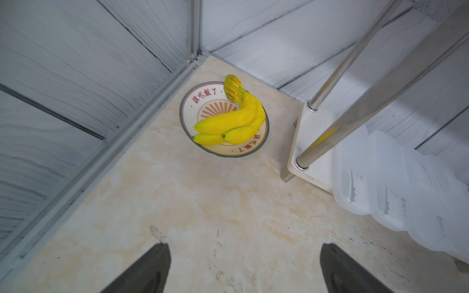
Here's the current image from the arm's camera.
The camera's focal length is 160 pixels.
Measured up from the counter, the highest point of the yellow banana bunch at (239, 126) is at 73 millimeters.
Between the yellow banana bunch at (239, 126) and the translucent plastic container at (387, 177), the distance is 314 millimeters.
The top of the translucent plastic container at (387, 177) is 77 millimeters above the counter.
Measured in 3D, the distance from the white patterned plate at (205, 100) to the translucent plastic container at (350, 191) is 338 millimeters.
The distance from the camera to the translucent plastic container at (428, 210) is 330 millimeters.
